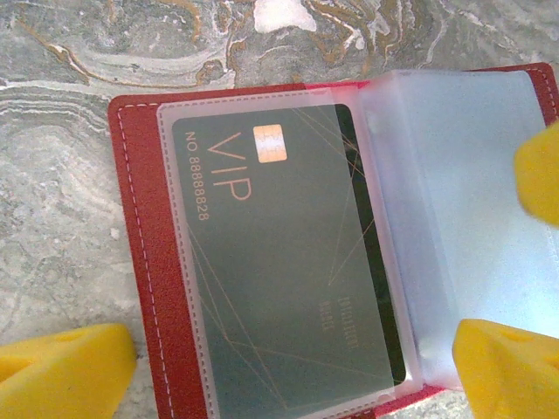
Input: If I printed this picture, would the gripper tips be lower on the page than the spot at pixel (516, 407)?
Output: No.
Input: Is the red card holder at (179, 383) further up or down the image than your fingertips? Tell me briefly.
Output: The red card holder at (179, 383) is further down in the image.
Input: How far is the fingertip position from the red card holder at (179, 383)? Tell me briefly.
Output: 0.030 meters in a straight line.
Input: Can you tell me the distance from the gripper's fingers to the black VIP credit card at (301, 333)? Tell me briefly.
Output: Looks like 0.004 meters.
